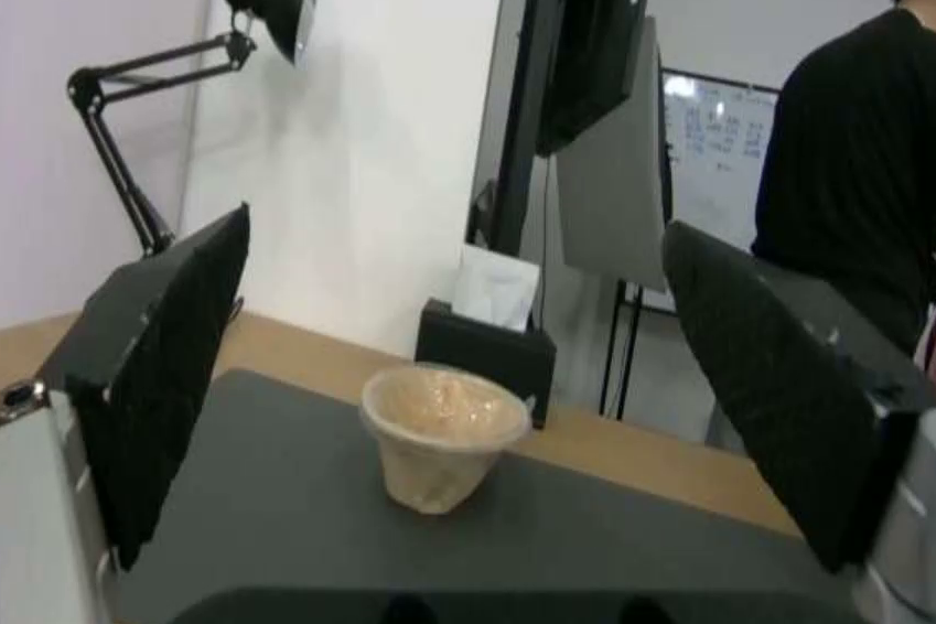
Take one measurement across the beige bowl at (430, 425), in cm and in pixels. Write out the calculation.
Physical size ≈ 13.0 cm
Edges: (376, 375), (484, 474)
Size in the image = √((484 - 376)² + (474 - 375)²) = 147 px
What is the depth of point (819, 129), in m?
1.257
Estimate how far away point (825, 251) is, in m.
1.232
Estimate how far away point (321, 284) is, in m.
0.965
